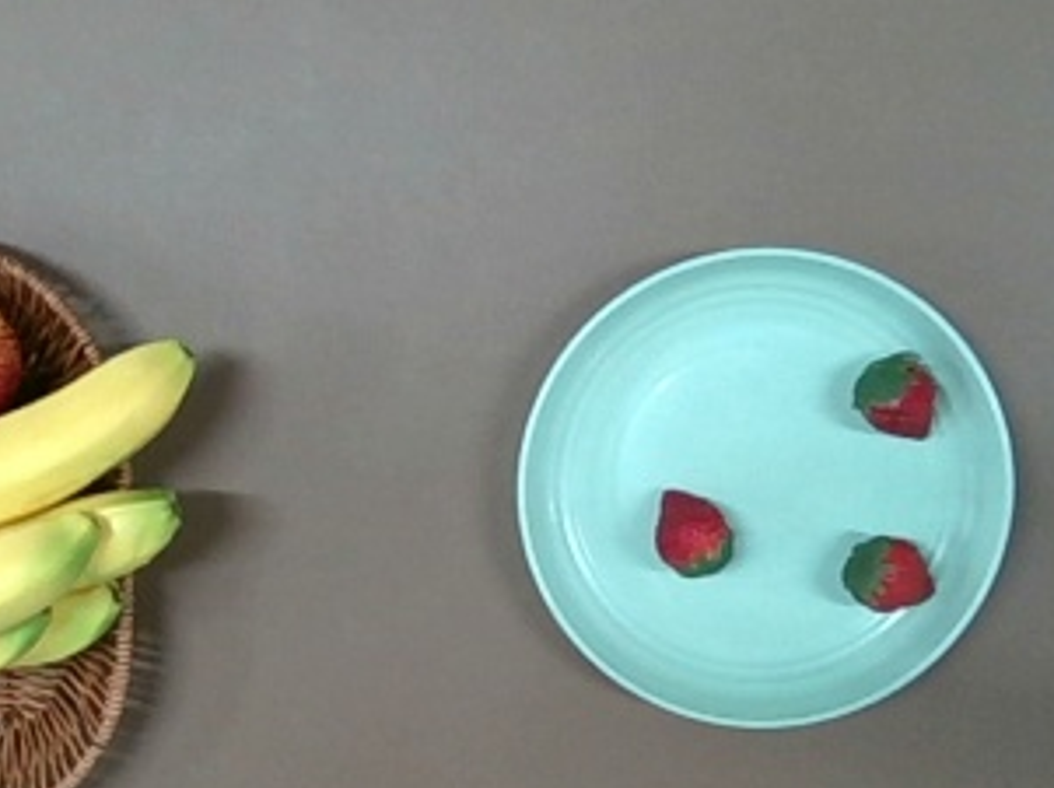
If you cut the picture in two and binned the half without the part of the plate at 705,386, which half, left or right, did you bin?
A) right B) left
B
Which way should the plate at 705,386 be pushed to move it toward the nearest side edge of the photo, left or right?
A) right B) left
A
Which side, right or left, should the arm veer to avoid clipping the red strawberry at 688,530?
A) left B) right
A
